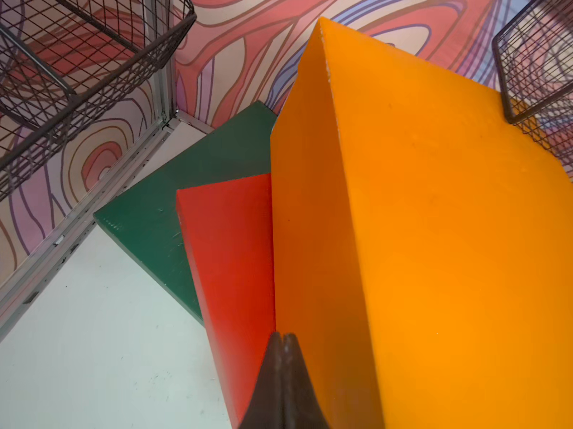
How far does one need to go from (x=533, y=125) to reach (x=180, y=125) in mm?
561

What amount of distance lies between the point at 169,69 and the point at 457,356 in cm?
57.6

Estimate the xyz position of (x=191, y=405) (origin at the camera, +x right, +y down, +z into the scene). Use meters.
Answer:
(-0.137, 0.257, 0.345)

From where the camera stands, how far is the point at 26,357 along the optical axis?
304 mm

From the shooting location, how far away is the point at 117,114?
429 millimetres

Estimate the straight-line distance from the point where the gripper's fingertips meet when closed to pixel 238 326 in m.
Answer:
0.106

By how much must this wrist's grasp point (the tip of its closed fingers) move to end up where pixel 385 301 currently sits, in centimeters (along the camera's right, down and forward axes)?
(4.6, -1.4, 1.0)

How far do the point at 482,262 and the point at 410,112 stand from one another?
0.099 m

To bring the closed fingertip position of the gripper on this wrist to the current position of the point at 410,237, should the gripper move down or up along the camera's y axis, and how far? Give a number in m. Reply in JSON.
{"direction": "up", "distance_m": 0.038}

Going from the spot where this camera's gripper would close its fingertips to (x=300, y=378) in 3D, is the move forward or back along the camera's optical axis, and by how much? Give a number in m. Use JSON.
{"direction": "back", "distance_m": 0.025}

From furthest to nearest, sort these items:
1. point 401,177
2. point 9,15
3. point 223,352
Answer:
point 9,15 > point 223,352 > point 401,177

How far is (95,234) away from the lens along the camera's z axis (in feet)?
1.262

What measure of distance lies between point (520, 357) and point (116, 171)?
601 millimetres

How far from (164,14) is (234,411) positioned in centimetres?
52.9

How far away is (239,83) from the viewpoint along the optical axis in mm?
470

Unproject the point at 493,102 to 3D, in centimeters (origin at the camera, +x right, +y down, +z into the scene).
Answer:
(19.1, -9.7, 22.7)

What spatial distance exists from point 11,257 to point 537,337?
590mm

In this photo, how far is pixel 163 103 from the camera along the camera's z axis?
0.525 m

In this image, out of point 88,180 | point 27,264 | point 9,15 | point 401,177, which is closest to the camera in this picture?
point 401,177

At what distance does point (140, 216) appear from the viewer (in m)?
0.308

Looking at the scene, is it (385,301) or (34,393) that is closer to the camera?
(385,301)

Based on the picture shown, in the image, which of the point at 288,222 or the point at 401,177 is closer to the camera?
the point at 401,177

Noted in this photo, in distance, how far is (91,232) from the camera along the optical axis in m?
0.384

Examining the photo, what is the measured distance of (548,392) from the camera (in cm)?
11.9

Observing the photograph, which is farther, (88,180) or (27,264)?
(88,180)

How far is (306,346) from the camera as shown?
0.146 m

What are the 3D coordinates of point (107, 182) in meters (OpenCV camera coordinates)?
(-0.355, -0.060, 0.465)
